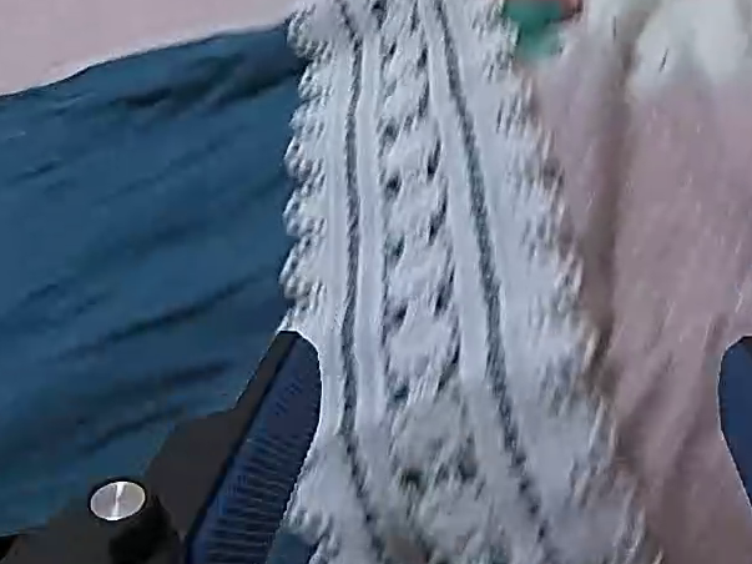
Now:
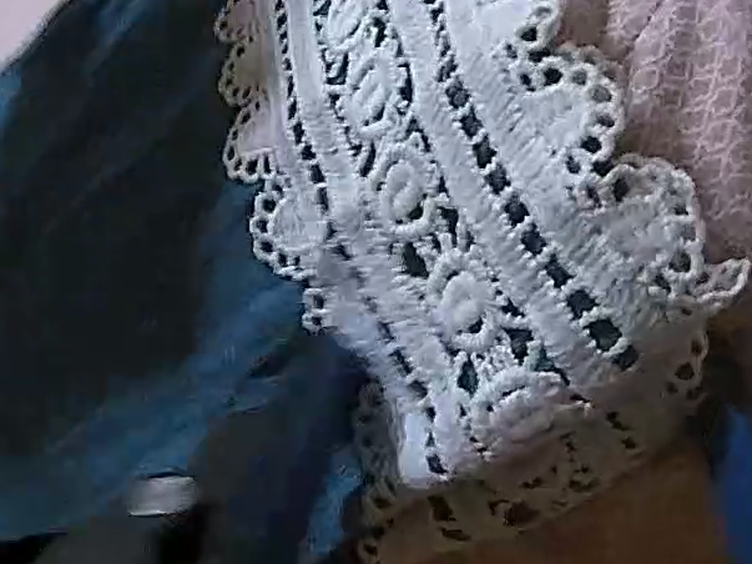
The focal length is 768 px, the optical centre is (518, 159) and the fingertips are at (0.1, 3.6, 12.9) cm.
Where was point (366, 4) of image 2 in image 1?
[434, 271]
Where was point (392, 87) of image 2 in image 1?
[440, 351]
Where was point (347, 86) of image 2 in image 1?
[400, 332]
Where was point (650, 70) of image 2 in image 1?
[626, 402]
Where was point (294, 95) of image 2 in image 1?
[351, 314]
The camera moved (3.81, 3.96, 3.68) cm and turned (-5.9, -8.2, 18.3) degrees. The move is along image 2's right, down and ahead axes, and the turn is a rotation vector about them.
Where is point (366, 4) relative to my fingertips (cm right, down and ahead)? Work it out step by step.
Same point in image 1: (434, 271)
Lens distortion: small
With the camera's turn undone = (434, 271) rotated by (5.9, 8.2, -18.3) degrees = (569, 195)
Shift in x = 569 − 366 = 203 px
Pixels from centre = 569 − 518 = 51 px
Depth = (focal length × move right − pixels from centre × move ahead) ÷ shift = (768 × 3.81 − 51 × 3.68) ÷ 203 = (2926.08 − 187.68) ÷ 203 = 2738.4 ÷ 203 = 13.5 cm
Right of the camera = (x − centre x) × depth ÷ focal length = (366 − 518) × 13.5 ÷ 768 = -2.7 cm
Down from the camera = (y − centre y) × depth ÷ focal length = (4 − 159) × 13.5 ÷ 768 = -2.7 cm
From the fingertips = (right, down, depth) − fingertips = (-2.7, -2.7, 13.5) − (0.1, 3.6, 12.9) = (-2.8, -6.3, 0.6) cm
Between the fingers? no
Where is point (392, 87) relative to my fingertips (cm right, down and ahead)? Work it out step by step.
Same point in image 1: (440, 351)
Lens distortion: small
With the camera's turn undone = (440, 351) rotated by (5.9, 8.2, -18.3) degrees = (599, 267)
Shift in x = 599 − 392 = 207 px
Pixels from centre = 599 − 518 = 81 px
Depth = (focal length × move right − pixels from centre × move ahead) ÷ shift = (768 × 3.81 − 81 × 3.68) ÷ 207 = (2926.08 − 298.08) ÷ 207 = 2628 ÷ 207 = 12.7 cm
Right of the camera = (x − centre x) × depth ÷ focal length = (392 − 518) × 12.7 ÷ 768 = -2.1 cm
Down from the camera = (y − centre y) × depth ÷ focal length = (87 − 159) × 12.7 ÷ 768 = -1.2 cm
From the fingertips = (right, down, depth) − fingertips = (-2.1, -1.2, 12.7) − (0.1, 3.6, 12.9) = (-2.2, -4.8, -0.2) cm
Between the fingers? no
